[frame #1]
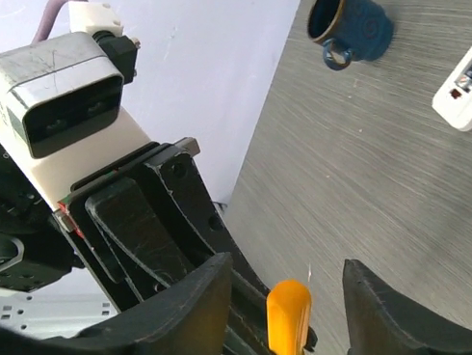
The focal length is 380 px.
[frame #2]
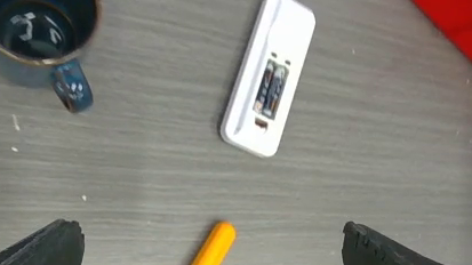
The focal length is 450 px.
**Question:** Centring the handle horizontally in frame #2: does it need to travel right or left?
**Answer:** right

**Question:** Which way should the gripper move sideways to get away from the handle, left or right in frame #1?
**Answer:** left

